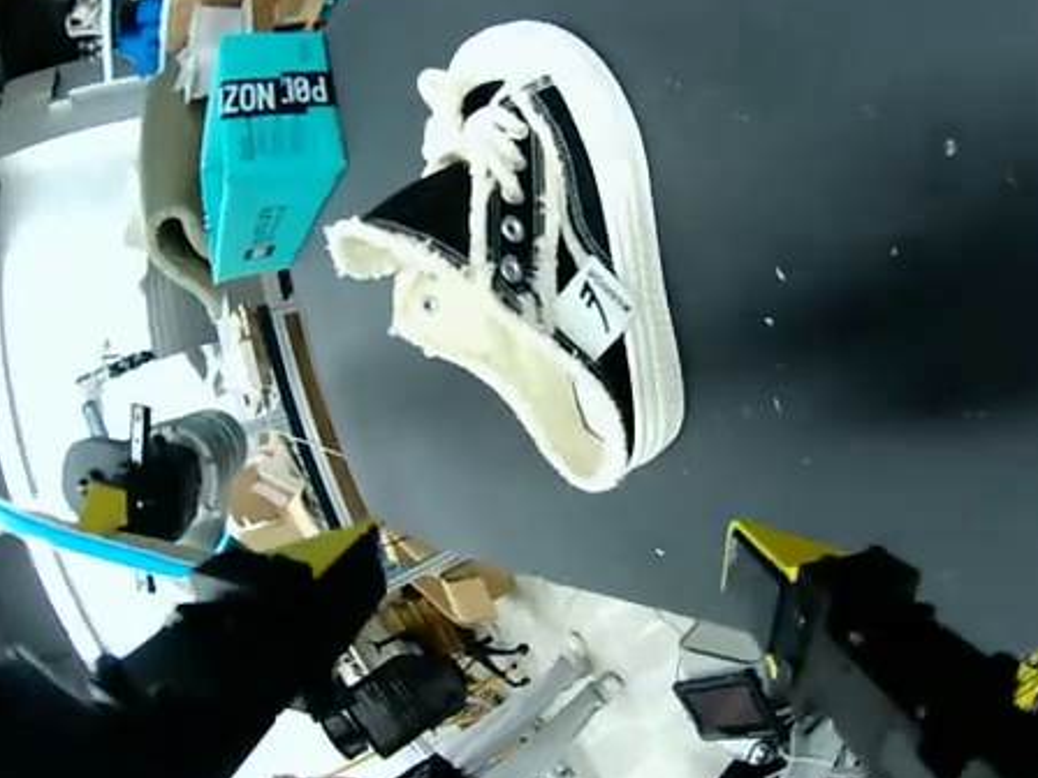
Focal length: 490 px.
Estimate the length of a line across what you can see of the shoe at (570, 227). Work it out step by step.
Physical size ≈ 15.2 cm
Edge pixels: (454, 365), (643, 143)
Apparent size = √((643 − 454)² + (365 − 143)²) = 292 px
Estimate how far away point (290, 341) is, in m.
1.32
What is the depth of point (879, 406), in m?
0.17
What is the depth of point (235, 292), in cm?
167.0
